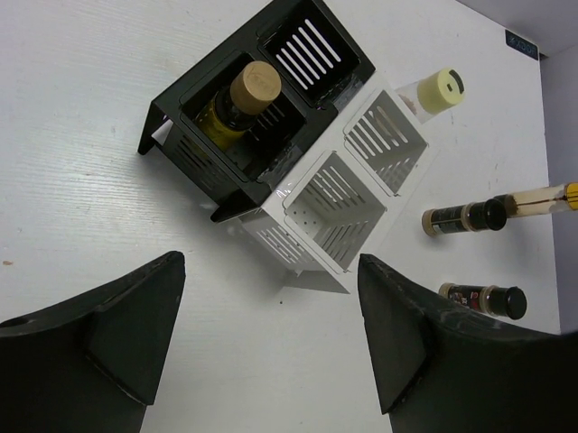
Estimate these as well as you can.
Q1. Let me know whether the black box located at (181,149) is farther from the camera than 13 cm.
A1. Yes

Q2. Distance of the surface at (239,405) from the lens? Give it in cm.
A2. 37.7 cm

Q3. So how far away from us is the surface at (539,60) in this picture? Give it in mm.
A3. 728 mm

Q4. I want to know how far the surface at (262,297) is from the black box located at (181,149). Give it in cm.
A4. 18.7 cm

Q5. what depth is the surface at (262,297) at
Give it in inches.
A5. 15.8 in

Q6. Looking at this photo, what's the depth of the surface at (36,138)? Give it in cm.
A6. 32.3 cm

